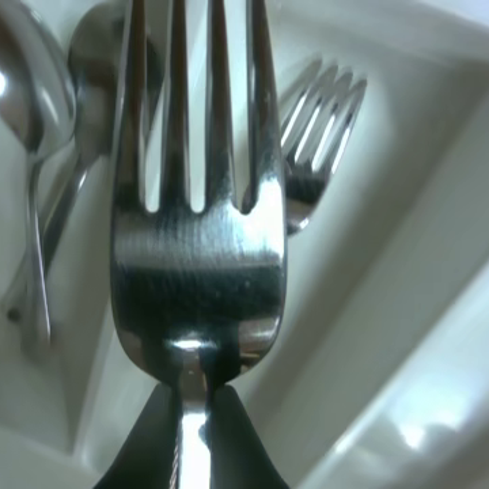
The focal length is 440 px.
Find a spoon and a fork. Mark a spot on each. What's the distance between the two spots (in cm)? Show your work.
Spoon: at (26, 76), depth ≈ 16.6 cm
Fork: at (198, 262), depth ≈ 7.5 cm
Difference across the image ≈ 9.2 cm
Depth difference = 16.6 − 7.5 = 9.1 cm
Distance = √(difference across the image² + depth difference²) = √(9.2² + 9.1²) = 12.9 cm
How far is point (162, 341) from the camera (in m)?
0.076
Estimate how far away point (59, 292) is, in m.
0.237
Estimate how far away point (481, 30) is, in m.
0.100
